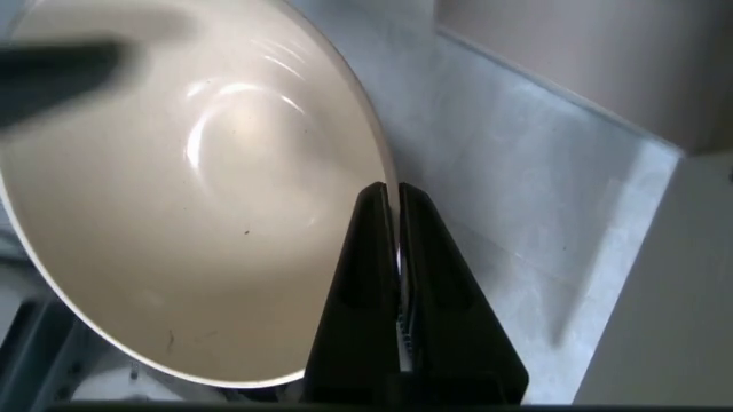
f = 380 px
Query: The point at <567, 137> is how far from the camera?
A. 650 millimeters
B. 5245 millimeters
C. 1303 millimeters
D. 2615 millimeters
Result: A
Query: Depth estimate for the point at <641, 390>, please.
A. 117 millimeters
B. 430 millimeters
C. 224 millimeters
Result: B
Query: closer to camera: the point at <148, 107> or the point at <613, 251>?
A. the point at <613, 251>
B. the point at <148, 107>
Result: B
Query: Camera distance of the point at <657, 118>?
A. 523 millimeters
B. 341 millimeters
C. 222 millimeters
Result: A
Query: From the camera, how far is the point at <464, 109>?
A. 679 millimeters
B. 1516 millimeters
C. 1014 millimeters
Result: A
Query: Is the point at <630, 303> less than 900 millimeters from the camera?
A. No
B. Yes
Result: B
